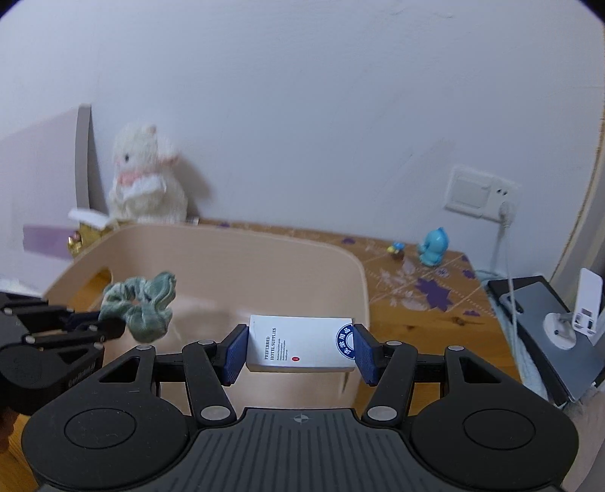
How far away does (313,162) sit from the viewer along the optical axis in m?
0.48

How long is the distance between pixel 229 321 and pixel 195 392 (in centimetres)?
28.0

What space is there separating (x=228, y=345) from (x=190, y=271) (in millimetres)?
253

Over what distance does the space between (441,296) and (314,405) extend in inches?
10.83

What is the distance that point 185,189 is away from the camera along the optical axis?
54.3 cm

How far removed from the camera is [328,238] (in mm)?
530

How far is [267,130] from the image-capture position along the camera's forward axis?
459 millimetres

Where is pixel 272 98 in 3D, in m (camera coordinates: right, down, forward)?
(-0.046, -0.286, 0.423)

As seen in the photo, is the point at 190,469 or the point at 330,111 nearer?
the point at 190,469

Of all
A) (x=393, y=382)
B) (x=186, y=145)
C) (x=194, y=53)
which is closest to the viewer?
(x=393, y=382)

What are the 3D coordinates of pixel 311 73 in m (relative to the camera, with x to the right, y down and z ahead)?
(0.020, -0.318, 0.391)

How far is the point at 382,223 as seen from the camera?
0.53 m

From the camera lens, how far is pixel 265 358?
0.12 meters

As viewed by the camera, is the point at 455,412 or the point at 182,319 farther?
the point at 182,319

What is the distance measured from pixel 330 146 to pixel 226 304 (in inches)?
12.45

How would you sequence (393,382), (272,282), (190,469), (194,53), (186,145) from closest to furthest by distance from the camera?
(190,469) → (393,382) → (272,282) → (194,53) → (186,145)

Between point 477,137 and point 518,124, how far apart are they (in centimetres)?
10.2

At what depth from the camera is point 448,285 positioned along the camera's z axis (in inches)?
16.92

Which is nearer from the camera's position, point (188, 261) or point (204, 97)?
point (188, 261)

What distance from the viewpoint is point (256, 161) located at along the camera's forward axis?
49.3 cm

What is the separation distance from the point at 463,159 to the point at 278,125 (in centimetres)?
33.8

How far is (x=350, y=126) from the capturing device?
0.44 metres

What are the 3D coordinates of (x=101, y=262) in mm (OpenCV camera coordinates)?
(-231, -5, 273)
